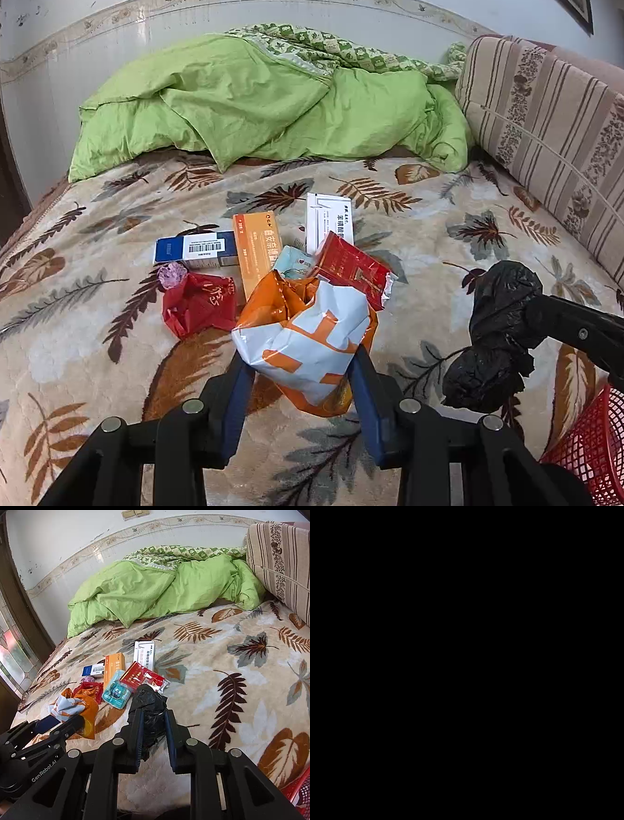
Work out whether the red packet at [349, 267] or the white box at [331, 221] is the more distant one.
the white box
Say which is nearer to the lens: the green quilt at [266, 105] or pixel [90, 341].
pixel [90, 341]
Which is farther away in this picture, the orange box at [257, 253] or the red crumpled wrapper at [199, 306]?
the orange box
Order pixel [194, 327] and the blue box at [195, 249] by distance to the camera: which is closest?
pixel [194, 327]
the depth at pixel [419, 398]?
195 mm
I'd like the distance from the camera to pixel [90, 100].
548 mm
